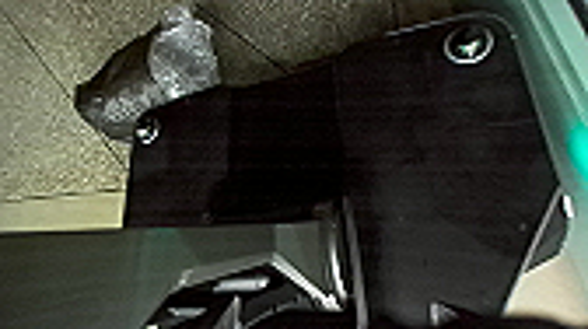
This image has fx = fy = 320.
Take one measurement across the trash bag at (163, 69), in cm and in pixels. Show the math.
Real size: about 35.8 cm
Edge pixels: (96, 123), (211, 32)
Size in pixels = sqrt((211 - 96)^2 + (123 - 32)^2) = 147 px
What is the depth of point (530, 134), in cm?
36.7
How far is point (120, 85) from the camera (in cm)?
72.8
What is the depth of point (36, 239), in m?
0.103
